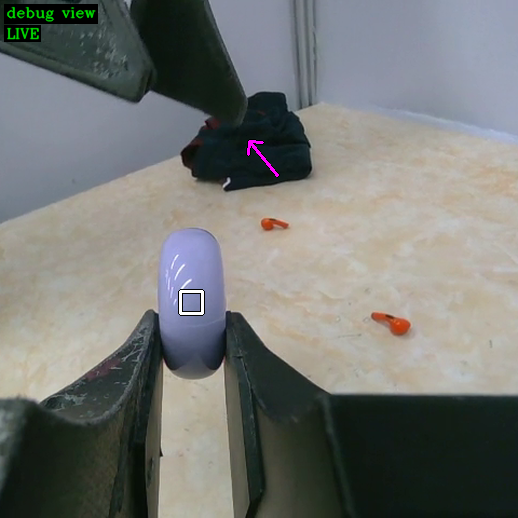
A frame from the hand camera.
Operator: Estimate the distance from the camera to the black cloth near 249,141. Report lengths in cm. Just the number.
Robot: 62.0
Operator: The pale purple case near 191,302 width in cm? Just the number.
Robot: 2.0
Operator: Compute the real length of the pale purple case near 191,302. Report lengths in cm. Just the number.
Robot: 4.6
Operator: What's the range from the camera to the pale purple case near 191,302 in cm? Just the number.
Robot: 11.8
